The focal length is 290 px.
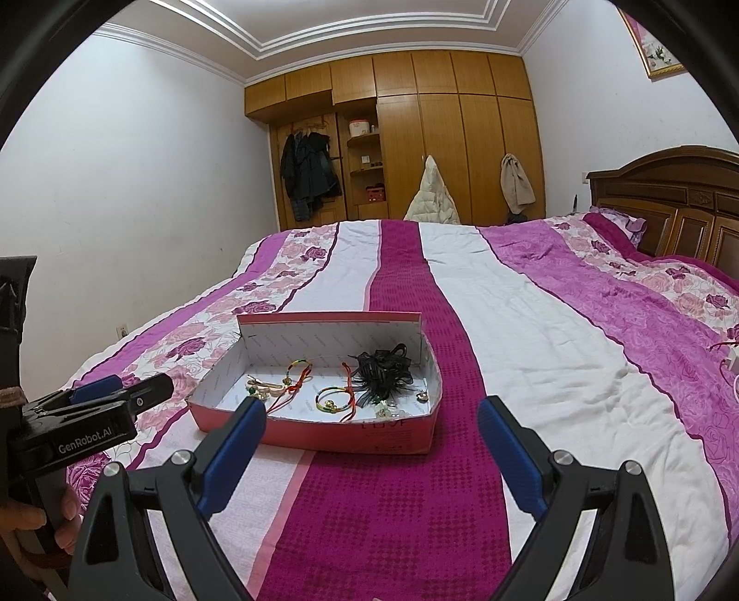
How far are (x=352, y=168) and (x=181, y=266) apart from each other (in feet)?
6.803

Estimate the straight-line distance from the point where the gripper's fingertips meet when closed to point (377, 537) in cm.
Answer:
13.3

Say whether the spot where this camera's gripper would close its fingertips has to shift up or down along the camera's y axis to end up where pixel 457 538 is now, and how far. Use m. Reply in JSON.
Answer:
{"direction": "down", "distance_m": 0.125}

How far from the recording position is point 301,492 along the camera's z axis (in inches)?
8.36

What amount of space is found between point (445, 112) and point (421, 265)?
6.957 ft

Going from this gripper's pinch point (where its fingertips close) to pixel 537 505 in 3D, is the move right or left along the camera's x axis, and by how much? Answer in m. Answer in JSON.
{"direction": "right", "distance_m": 0.043}

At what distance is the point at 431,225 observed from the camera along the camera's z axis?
1.246 m

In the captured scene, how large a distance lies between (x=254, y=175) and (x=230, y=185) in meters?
0.472

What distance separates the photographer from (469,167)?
2239 millimetres

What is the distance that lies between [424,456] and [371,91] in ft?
9.677

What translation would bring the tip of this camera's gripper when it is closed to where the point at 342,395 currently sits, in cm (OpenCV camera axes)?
(-3.5, 5.6, 21.5)

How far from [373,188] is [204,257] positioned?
174.1cm

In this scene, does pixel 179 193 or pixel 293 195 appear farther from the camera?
pixel 293 195

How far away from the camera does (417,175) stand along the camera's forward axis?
234.4 cm

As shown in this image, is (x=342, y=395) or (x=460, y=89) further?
(x=460, y=89)

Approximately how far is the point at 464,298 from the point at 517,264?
447 mm

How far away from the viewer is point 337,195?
2.972 metres

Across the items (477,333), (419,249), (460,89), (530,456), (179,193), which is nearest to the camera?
(530,456)

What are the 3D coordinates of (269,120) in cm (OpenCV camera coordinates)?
(-118.8, -237.2, 258.4)

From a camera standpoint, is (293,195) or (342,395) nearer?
(342,395)

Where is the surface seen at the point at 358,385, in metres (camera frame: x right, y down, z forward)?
(-0.014, 0.083, 0.360)

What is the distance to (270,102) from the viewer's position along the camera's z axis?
2.179 metres

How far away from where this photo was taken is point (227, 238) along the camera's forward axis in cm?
228.5

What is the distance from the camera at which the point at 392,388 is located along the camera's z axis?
0.330m

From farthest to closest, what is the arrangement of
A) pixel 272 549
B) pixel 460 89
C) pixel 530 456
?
1. pixel 460 89
2. pixel 272 549
3. pixel 530 456

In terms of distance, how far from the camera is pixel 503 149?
2109mm

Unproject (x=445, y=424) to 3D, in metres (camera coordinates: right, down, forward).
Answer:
(0.081, 0.110, 0.281)
